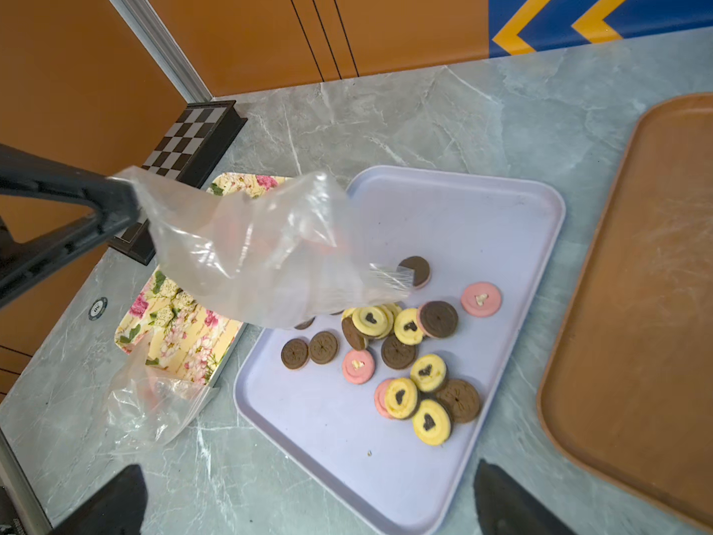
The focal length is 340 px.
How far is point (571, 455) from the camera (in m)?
0.216
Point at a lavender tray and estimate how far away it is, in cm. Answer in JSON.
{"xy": [360, 481], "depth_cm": 27.2}
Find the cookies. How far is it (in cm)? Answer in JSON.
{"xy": [401, 357], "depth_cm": 29.4}
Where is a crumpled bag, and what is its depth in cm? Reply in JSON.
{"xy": [153, 410], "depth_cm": 33.6}
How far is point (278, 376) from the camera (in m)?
0.349
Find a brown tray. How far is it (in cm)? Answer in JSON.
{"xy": [697, 310], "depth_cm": 22.6}
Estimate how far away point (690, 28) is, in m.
0.342
